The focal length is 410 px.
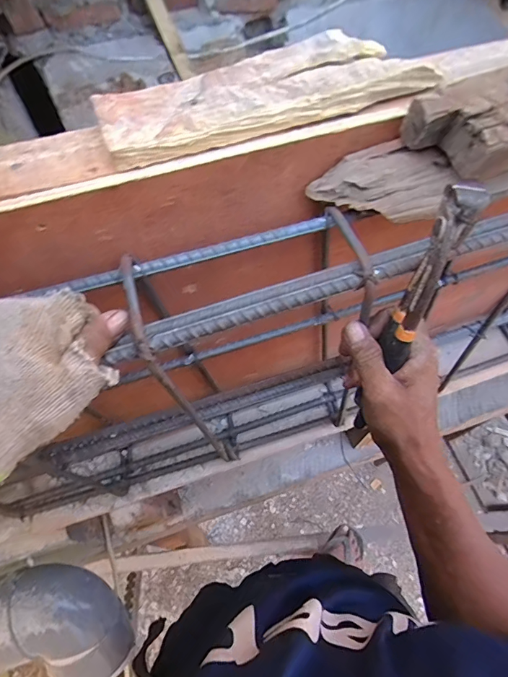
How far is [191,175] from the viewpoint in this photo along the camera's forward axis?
0.953 feet

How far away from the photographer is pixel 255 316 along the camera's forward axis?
0.298 metres

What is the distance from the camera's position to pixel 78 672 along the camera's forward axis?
23.48 inches

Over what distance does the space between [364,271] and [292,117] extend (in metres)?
0.119

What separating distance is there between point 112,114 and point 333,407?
46.2cm

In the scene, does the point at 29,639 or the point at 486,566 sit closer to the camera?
the point at 486,566

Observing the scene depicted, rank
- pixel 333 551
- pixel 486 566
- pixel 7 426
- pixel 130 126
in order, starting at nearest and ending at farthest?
1. pixel 7 426
2. pixel 130 126
3. pixel 486 566
4. pixel 333 551

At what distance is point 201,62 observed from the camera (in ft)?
3.680

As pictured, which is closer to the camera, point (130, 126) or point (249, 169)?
point (130, 126)

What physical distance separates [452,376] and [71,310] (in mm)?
529

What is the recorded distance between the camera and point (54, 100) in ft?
3.580

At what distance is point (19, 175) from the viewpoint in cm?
28.1

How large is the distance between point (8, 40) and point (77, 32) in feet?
0.567

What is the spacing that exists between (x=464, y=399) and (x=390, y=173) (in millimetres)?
687

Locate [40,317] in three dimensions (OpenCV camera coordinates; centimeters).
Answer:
(-12.8, -1.3, 24.7)

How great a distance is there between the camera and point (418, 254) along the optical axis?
31.1cm

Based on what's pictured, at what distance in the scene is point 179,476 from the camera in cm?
56.6

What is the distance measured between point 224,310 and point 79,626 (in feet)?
1.906

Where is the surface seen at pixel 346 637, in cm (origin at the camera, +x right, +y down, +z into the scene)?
(6.5, 20.8, 28.7)

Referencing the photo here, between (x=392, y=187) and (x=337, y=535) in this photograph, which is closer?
(x=392, y=187)

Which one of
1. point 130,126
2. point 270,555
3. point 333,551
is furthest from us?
point 270,555

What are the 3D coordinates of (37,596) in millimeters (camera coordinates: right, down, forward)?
(-306, 364, 581)

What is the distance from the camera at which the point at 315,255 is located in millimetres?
399
